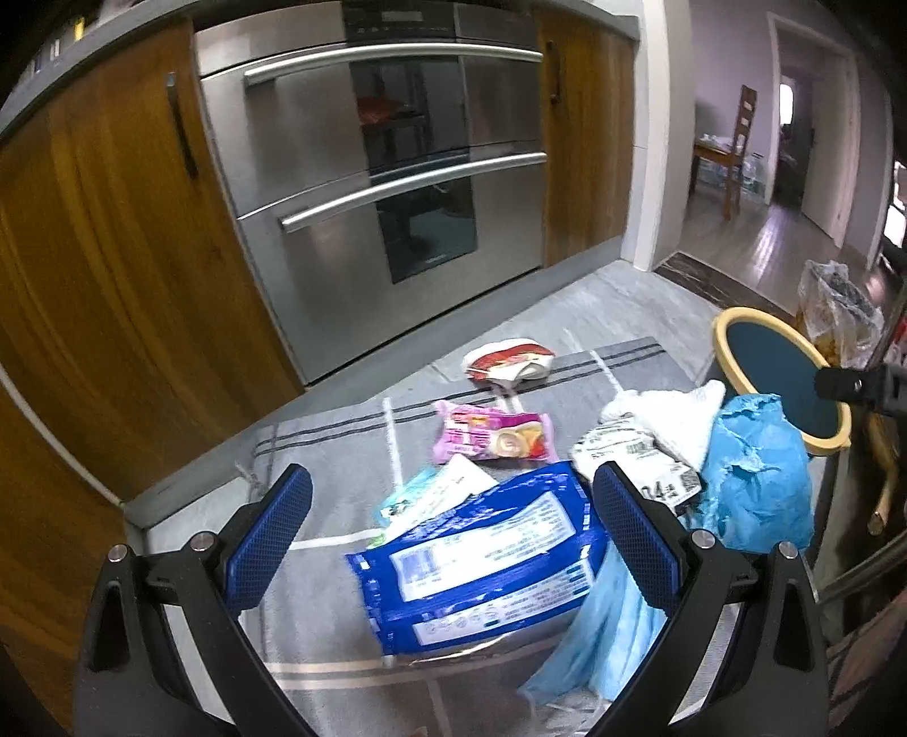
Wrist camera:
To focus on the blue wrapper @ column 482, row 562 instead of the red-and-white wrapper @ column 508, row 363, should a photographer set the lens farther or nearer? -> Nearer
If the two were slid sideways, each keeping its distance from the camera, until they overlapped in the picture, which of the pink snack packet @ column 494, row 437 or the blue wrapper @ column 482, row 562 would be on top? -> The blue wrapper
Compared with the blue wrapper @ column 482, row 562, does the pink snack packet @ column 494, row 437 have more room between it and the photo's bottom edge? -> Yes
